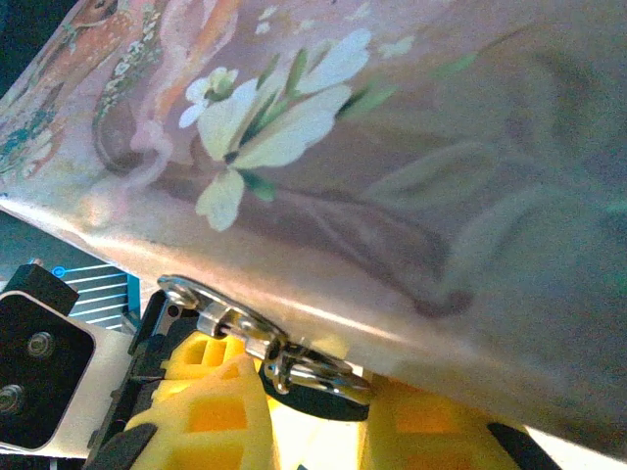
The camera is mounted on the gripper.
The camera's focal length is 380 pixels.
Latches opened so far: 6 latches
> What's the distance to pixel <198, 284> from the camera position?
Depth: 7.9 centimeters.
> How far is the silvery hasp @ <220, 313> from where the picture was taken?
I'd estimate 7.8 centimeters.
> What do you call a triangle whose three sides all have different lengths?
It is called a scalene triangle.
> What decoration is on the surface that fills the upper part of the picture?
It has painted pale flowers with green leaves on a pinkish-purple background.
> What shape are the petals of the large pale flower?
The petals are long and rounded, a bit like ovals.
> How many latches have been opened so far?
So far, 6 latches have been opened.
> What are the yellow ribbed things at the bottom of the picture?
Gripper fingers
